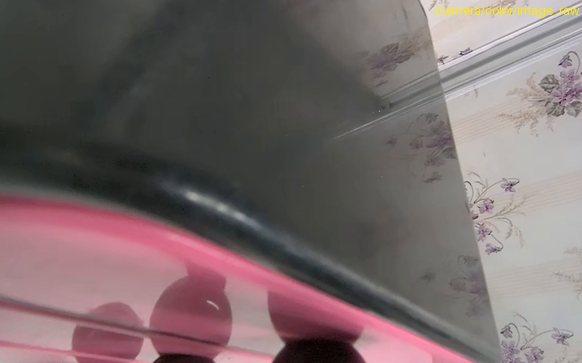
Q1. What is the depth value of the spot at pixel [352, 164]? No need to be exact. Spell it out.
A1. Eight centimetres.

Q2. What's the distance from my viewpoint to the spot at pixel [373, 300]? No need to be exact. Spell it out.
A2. Eight centimetres.

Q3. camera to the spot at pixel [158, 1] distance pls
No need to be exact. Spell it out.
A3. Five centimetres.

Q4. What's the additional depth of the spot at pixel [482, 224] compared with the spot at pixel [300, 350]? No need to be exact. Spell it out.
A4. Forty-nine centimetres.

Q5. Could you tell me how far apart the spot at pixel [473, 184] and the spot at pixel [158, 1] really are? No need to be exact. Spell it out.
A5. Sixty-three centimetres.

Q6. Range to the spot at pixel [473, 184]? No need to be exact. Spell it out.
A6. Sixty centimetres.

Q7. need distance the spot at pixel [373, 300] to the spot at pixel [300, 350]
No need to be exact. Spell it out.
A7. Three centimetres.

